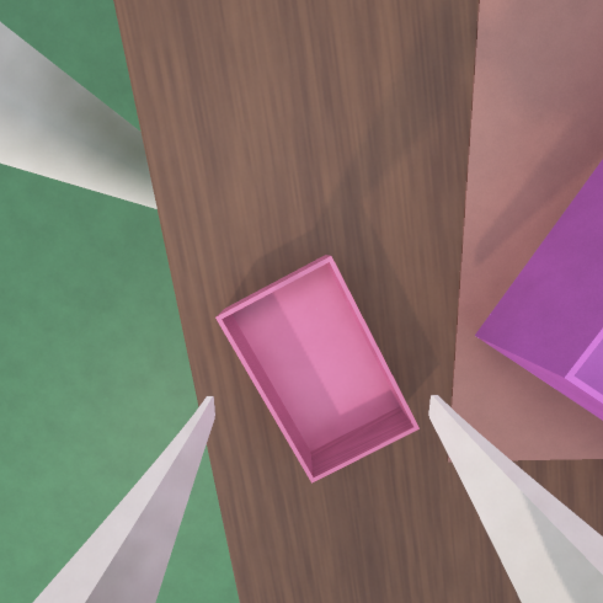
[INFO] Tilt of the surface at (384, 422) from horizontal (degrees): 89
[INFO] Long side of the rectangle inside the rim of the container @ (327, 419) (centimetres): 10.8
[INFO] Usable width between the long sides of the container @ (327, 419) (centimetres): 6.6
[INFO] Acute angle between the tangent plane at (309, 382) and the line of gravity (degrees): 90
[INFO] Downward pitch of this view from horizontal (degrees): 80
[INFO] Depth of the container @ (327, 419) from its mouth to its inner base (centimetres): 2.5
